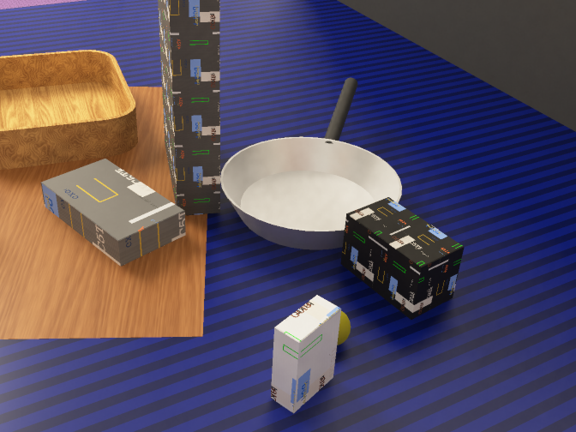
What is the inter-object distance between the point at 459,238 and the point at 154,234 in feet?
1.28

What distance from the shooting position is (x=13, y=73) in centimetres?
122.9

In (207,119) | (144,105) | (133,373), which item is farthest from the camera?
(144,105)

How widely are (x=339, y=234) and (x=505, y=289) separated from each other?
207 millimetres

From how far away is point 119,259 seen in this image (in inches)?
33.75

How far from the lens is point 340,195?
3.326ft

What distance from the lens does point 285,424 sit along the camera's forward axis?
68.0 centimetres

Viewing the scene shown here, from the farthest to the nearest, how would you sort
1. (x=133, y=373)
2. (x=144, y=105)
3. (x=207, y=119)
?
(x=144, y=105)
(x=207, y=119)
(x=133, y=373)

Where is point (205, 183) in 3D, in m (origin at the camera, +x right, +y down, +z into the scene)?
(-0.106, -0.042, 0.937)

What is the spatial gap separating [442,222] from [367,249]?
0.611 feet

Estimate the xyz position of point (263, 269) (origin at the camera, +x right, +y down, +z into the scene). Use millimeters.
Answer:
(-29, 64, 873)

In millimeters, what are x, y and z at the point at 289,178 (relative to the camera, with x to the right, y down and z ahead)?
(2, -53, 1043)

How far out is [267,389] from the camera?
71.5cm

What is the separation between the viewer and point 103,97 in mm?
1236

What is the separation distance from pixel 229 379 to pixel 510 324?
0.32 m

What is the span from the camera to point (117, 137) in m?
1.07

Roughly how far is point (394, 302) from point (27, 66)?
30.46 inches

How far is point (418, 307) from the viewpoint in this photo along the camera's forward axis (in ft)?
2.64

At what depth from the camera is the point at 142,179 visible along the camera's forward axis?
102.8cm

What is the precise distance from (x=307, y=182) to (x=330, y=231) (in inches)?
7.25

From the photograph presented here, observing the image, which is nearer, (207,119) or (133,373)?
(133,373)
